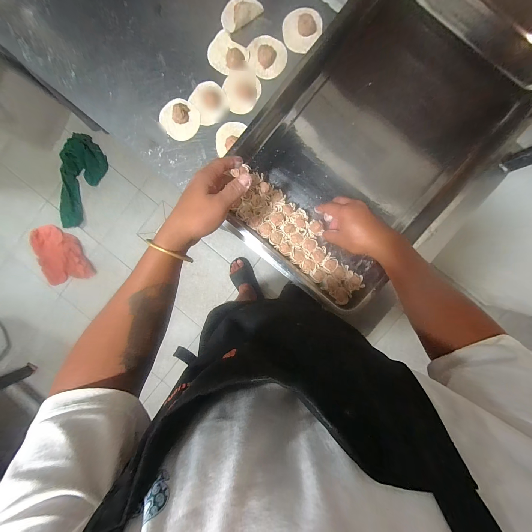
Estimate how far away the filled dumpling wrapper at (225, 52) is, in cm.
47.4
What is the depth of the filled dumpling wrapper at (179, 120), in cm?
49.2
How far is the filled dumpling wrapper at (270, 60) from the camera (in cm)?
47.0
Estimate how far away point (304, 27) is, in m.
0.454
